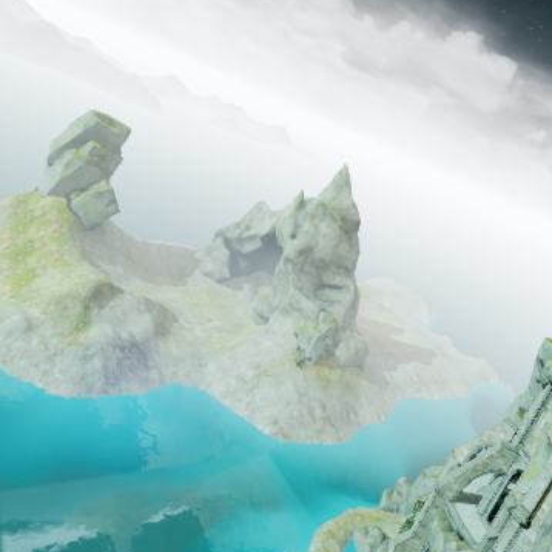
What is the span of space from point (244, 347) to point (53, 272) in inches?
1092

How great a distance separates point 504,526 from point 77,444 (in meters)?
44.4

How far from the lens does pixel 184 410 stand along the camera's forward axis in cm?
6710

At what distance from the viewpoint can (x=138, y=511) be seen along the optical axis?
55.2 m

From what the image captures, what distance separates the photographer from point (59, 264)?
239 feet

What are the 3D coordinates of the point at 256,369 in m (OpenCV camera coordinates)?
(-2.13, 13.01, 71.20)

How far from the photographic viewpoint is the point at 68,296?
67.1 metres

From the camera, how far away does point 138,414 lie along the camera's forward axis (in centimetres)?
6253

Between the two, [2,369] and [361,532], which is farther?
[2,369]

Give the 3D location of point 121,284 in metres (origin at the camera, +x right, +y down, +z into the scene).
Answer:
(-21.60, 1.06, 75.30)

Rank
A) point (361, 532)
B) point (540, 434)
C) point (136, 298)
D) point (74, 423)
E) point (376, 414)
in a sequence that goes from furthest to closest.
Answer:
point (376, 414) → point (136, 298) → point (74, 423) → point (361, 532) → point (540, 434)

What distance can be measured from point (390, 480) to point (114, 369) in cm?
4009

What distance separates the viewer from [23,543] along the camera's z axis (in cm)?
5103

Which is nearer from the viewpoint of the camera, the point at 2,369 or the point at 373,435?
the point at 2,369

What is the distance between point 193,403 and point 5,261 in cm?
3227

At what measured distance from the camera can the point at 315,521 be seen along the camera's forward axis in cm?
5520

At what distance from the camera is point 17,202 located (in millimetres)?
79115

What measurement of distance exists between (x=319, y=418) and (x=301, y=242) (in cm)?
2708

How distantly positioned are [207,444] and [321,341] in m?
21.3

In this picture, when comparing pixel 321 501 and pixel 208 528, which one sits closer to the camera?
pixel 208 528

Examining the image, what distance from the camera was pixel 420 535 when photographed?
41.4 meters

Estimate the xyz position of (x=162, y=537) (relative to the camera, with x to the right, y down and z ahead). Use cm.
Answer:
(-1089, 2634, 5354)

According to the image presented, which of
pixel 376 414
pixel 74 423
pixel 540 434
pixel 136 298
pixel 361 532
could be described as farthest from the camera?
pixel 376 414
